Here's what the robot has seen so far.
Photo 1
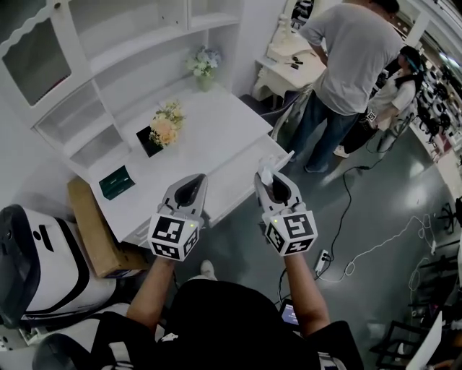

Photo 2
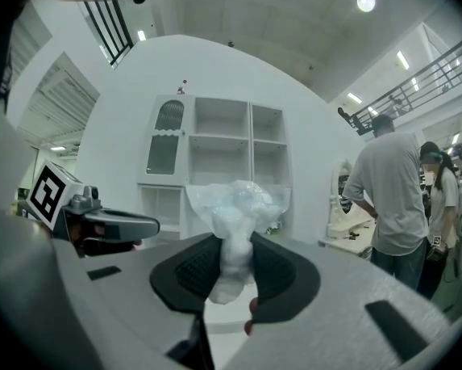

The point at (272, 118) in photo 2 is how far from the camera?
Approximately 93.6 centimetres
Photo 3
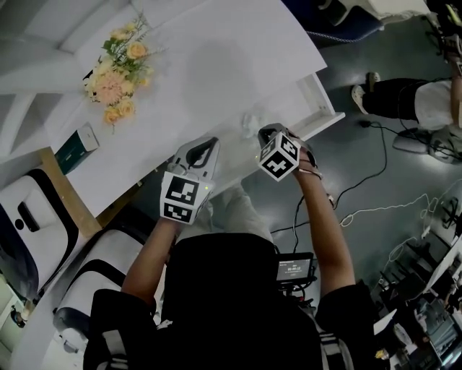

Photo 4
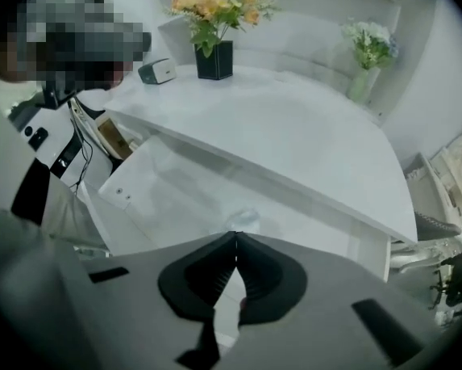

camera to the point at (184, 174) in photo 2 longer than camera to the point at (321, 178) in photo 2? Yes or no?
No
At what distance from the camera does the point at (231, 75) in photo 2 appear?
Approximately 103.6 centimetres
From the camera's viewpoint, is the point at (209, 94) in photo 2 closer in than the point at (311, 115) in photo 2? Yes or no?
Yes
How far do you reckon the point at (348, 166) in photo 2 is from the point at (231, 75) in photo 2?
Approximately 180.4 centimetres
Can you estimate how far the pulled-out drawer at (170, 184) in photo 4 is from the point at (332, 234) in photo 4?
Approximately 39.2 centimetres
